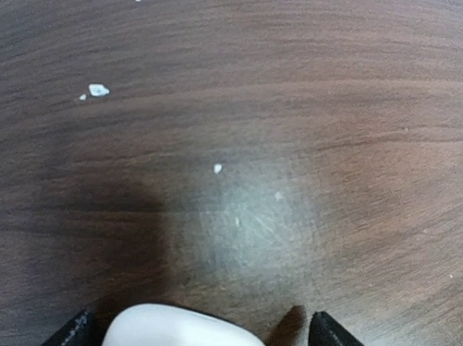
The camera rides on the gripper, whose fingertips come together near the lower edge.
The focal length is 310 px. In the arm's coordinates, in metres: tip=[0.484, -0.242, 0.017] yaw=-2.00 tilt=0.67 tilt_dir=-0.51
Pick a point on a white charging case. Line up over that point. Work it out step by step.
White charging case: pixel (147, 340)
Spot straight below the gripper: (204, 330)
Error right in the picture ≈ -0.018 m
Error up in the picture ≈ -0.003 m
Picture right, in the arm's axes = (cos(yaw), sin(yaw)) = (cos(-2.00), sin(-2.00)) = (-0.416, -0.909)
Picture up, in the arm's axes = (-sin(yaw), cos(yaw)) = (0.909, -0.416)
Move = error right * picture right + error up * picture up = -0.018 * (-0.416, -0.909) + (-0.003) * (0.909, -0.416) = (0.005, 0.018) m
Target = tip + move = (0.484, -0.242) + (0.005, 0.018) = (0.489, -0.224) m
Distance to move = sqrt(0.005^2 + 0.018^2) = 0.019 m
Lined up already (within 0.02 m)? 0.019 < 0.02, so yes
